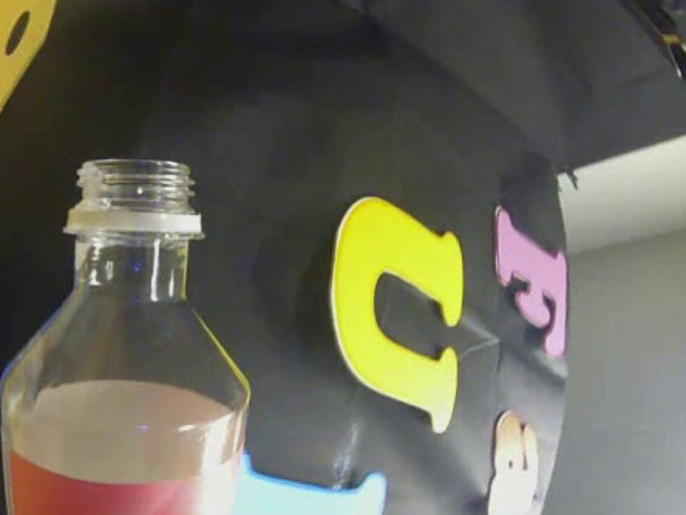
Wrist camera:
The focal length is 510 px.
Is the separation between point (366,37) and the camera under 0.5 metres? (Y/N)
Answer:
N.
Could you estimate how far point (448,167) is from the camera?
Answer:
Roughly 0.964 metres.
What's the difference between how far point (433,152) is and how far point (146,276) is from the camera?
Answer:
Roughly 0.838 metres.
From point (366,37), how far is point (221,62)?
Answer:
Roughly 0.348 metres.
